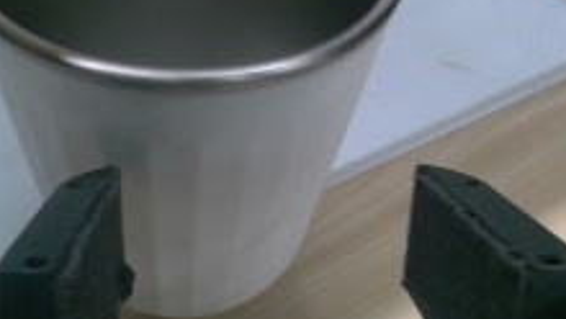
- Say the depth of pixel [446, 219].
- 3.6 inches
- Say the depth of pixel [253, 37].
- 6.6 inches
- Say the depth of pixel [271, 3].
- 6.3 inches
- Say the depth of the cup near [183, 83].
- 3.4 inches
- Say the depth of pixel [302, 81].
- 3.8 inches
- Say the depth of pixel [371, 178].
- 9.0 inches
